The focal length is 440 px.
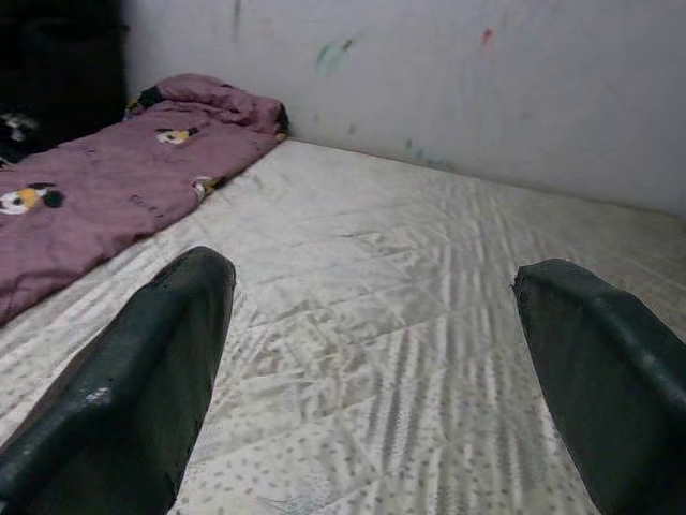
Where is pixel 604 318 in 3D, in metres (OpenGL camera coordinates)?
(0.043, -0.011, -0.072)

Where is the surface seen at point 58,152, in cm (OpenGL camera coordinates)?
(-67.0, 23.4, -102.8)

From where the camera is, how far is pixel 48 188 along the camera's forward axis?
89.1 centimetres

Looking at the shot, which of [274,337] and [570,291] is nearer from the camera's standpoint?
[570,291]

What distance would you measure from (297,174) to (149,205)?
1.324 ft

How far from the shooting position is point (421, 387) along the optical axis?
0.59m

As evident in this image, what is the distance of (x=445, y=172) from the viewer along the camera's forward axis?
1.32 metres

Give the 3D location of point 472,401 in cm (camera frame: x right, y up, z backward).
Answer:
(16.9, -19.6, -57.8)

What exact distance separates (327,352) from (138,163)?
0.71m

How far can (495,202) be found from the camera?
117.9 cm

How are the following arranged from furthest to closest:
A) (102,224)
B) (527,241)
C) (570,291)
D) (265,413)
(527,241)
(102,224)
(265,413)
(570,291)

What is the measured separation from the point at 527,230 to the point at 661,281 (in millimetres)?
288

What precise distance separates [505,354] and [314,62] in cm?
100.7

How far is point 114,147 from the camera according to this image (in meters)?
1.08

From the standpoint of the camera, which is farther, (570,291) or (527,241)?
(527,241)

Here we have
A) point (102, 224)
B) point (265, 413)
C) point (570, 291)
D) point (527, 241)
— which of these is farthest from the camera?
point (527, 241)

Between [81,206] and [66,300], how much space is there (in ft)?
0.88

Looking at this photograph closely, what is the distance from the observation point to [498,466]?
1.646 ft

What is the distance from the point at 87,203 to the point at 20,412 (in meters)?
0.48

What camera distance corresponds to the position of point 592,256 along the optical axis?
98.3cm

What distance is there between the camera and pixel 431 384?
594 millimetres

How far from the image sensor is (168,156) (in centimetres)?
108.6
